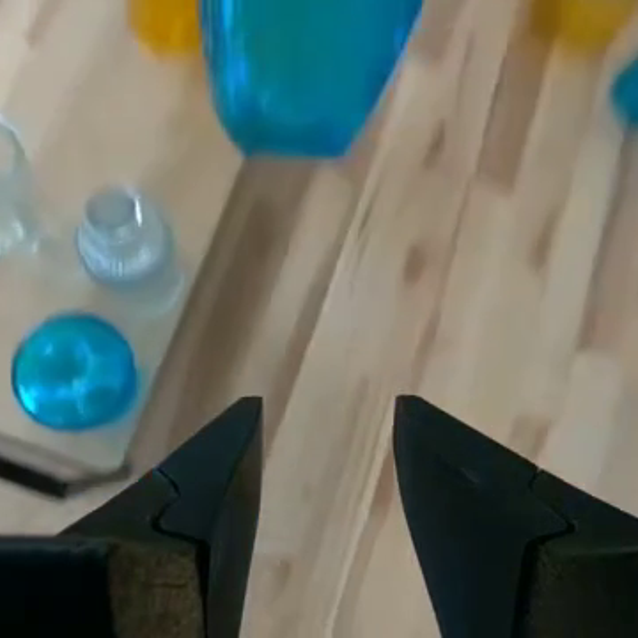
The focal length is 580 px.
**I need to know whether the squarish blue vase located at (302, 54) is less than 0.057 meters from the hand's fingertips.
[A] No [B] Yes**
A

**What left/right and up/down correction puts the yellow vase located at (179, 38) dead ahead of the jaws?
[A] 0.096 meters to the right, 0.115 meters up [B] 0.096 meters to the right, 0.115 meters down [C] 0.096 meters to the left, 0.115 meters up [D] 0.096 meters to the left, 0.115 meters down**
C

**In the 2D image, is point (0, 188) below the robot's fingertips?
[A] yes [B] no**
B

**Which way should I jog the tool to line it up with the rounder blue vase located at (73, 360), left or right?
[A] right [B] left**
B

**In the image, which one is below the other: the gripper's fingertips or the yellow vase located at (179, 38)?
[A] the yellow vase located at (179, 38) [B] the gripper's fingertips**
B

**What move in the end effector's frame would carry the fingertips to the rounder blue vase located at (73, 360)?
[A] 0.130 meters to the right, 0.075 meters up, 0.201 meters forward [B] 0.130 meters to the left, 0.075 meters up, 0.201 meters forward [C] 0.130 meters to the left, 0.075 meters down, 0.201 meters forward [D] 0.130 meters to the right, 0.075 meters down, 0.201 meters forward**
C

